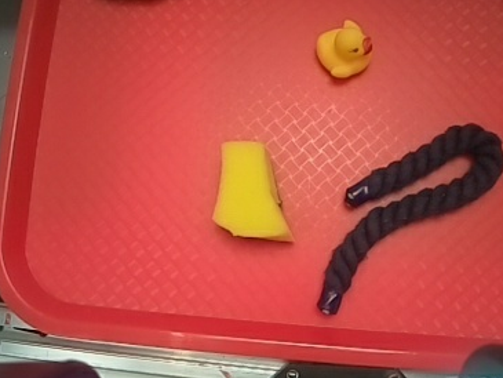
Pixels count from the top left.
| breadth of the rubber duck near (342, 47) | 3.2 cm |
